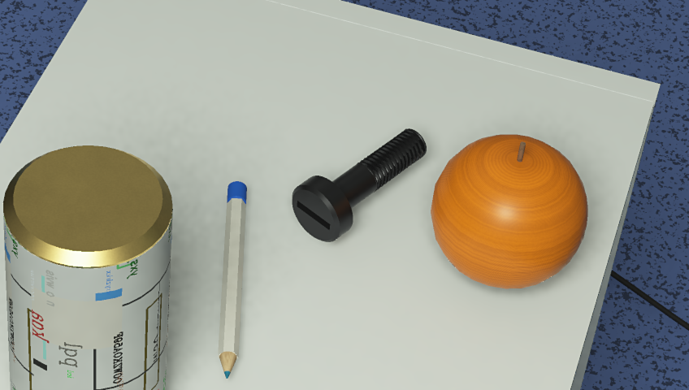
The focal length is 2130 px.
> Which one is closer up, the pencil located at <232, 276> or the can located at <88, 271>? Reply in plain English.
That's the can.
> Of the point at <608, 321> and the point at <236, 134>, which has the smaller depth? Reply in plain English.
The point at <236, 134>, it seems.
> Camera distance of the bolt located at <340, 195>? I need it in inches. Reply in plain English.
38.4 inches from the camera.
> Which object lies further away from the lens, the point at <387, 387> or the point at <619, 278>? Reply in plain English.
The point at <619, 278> is farther.
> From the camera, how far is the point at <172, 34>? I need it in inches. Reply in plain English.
42.7 inches or so.
